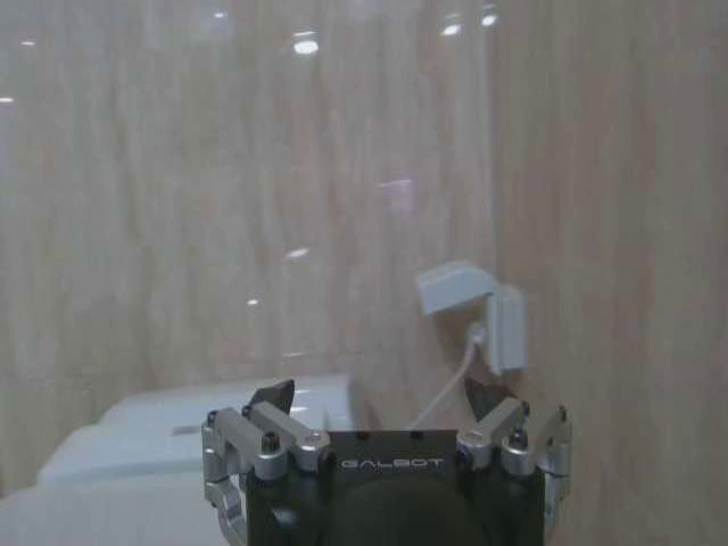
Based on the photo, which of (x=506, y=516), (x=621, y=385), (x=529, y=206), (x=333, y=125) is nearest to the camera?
(x=506, y=516)

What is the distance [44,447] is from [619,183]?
1047 mm

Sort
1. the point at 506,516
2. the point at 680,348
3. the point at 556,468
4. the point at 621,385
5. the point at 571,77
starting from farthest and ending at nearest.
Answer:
the point at 571,77 → the point at 621,385 → the point at 680,348 → the point at 556,468 → the point at 506,516

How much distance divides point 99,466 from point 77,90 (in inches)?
23.31

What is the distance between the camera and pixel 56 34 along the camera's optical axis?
0.736 meters

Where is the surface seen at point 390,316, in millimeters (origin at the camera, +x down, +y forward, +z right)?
(56, 699, 44)

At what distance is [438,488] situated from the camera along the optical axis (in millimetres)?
115

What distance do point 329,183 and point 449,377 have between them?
1.169ft

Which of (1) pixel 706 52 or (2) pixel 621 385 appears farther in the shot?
(2) pixel 621 385

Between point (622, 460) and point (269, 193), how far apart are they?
1.995 ft

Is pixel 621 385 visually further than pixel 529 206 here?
No

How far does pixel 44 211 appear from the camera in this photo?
74.5cm

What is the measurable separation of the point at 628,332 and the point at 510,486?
0.245 metres

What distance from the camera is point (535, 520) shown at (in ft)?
0.394

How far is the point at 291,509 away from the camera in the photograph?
0.374 feet

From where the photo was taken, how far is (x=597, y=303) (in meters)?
0.347

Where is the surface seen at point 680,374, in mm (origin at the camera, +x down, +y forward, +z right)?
(50, 249, 216)

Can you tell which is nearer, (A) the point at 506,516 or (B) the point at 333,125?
(A) the point at 506,516

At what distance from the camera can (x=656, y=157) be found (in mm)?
261

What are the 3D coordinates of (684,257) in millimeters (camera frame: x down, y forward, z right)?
(-10, 241, 211)

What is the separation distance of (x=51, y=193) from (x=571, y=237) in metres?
0.937

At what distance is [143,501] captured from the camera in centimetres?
40.2

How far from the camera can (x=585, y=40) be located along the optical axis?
0.345 meters
